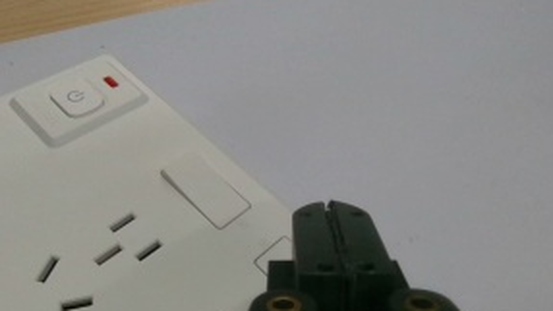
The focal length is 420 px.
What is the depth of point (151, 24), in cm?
22.0
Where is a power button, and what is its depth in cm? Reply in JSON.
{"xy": [76, 101], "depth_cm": 14.6}
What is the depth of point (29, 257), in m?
0.115
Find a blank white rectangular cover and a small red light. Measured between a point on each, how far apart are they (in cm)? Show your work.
Blank white rectangular cover: at (205, 190), depth ≈ 13.5 cm
Small red light: at (111, 80), depth ≈ 15.5 cm
Gap in the image plane ≈ 5.7 cm
Depth gap = 15.5 − 13.5 = 2.0 cm
Total distance = √(gap in the image plane² + depth gap²) = √(5.7² + 2.0²) = 6.0 cm
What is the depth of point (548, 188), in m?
0.196
